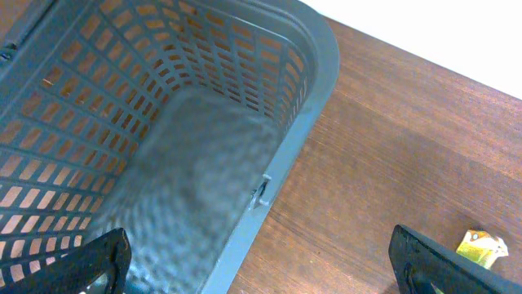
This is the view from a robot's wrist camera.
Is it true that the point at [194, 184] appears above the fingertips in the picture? yes
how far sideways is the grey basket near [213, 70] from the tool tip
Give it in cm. 7.8 left
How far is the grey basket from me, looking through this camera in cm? 41.9
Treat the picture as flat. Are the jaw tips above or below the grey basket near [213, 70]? below
